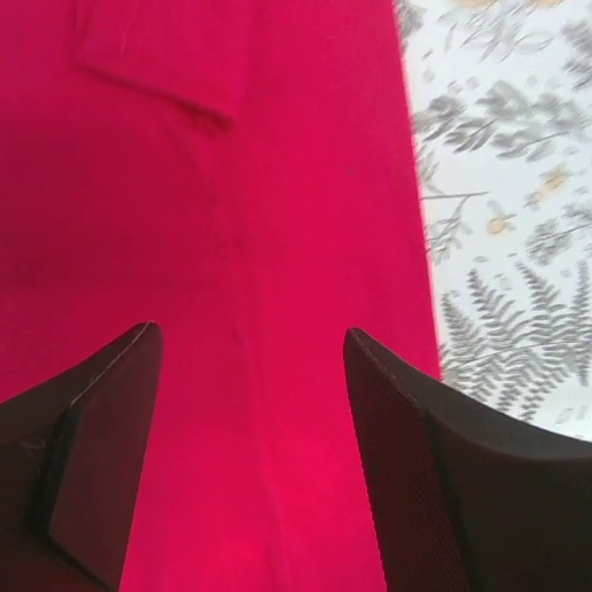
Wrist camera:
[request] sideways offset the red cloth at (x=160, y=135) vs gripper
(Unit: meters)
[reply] Left by 0.037 metres
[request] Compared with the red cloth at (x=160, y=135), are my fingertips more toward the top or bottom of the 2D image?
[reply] Bottom
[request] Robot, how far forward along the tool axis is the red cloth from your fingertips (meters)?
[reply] 0.100 metres
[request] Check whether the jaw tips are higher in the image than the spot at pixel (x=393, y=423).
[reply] Yes
